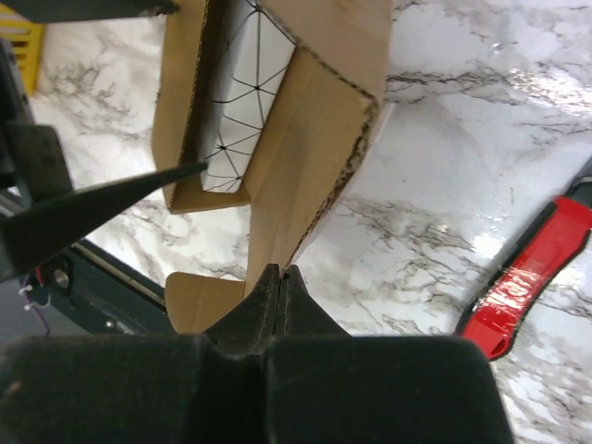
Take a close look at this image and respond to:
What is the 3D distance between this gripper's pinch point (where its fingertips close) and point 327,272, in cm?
19.7

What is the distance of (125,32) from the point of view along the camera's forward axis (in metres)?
0.361

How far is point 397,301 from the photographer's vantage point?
31.9 centimetres

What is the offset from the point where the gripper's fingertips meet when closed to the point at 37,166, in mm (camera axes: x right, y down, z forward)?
(-124, -48, 30)

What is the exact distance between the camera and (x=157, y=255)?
438 mm

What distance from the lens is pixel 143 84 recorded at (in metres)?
0.370

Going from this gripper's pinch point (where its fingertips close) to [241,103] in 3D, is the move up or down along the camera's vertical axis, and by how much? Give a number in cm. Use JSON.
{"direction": "up", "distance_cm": 9.7}

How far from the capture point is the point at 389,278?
316 millimetres

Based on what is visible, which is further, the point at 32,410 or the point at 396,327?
the point at 396,327

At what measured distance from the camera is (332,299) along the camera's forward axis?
0.348 metres

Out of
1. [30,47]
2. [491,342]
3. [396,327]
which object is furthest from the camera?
[30,47]

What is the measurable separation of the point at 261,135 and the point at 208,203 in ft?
0.236

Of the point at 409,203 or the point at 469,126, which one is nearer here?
the point at 469,126

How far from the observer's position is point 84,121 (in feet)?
1.397

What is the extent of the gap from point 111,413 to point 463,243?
0.289 m

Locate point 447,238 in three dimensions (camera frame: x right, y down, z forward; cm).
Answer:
(11.7, 1.1, 28.5)

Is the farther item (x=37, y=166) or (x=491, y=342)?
(x=491, y=342)

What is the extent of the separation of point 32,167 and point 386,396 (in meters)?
0.204

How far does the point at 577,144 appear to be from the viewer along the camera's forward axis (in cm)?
23.2

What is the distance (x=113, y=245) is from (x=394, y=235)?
0.363 meters

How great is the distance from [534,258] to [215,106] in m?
0.239

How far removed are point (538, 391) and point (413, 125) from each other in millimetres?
235

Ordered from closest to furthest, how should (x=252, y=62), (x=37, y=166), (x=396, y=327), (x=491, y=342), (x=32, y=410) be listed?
(x=32, y=410) → (x=37, y=166) → (x=252, y=62) → (x=491, y=342) → (x=396, y=327)

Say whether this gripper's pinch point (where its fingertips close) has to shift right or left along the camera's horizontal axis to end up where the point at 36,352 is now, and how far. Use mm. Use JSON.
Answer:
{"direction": "left", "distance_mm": 18}

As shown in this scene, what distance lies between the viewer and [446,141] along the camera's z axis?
26.5 centimetres

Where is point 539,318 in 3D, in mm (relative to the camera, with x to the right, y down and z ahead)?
(183, 72, 272)

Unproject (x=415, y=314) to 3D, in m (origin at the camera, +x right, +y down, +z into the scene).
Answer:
(0.102, 0.078, 0.315)
